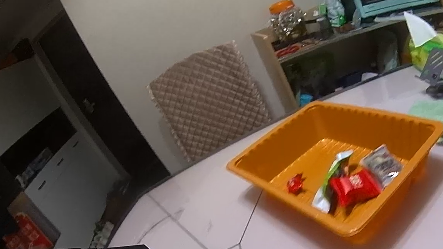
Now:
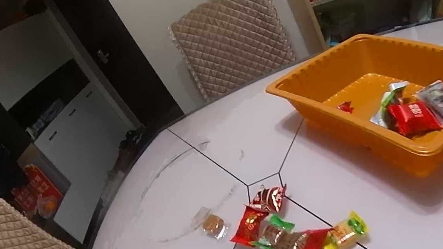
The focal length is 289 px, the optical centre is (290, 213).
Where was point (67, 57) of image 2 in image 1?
[55, 106]
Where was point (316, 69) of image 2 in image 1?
[272, 143]
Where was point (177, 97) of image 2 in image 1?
[160, 152]
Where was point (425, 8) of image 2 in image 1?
[391, 51]
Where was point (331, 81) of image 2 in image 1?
[286, 151]
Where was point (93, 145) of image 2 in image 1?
[81, 195]
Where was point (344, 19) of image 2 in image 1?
[314, 69]
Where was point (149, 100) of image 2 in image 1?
[134, 150]
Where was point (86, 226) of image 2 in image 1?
out of view
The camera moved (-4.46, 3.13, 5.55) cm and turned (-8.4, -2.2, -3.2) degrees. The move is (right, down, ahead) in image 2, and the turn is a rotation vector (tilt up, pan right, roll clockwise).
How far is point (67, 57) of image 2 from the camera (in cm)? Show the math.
Match in image 1: (55, 106)
Lens distortion: too large to triangulate
Depth: about 194.2 cm
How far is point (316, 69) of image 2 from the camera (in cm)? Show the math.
Match in image 1: (272, 143)
Lens distortion: too large to triangulate
Depth: about 40.8 cm
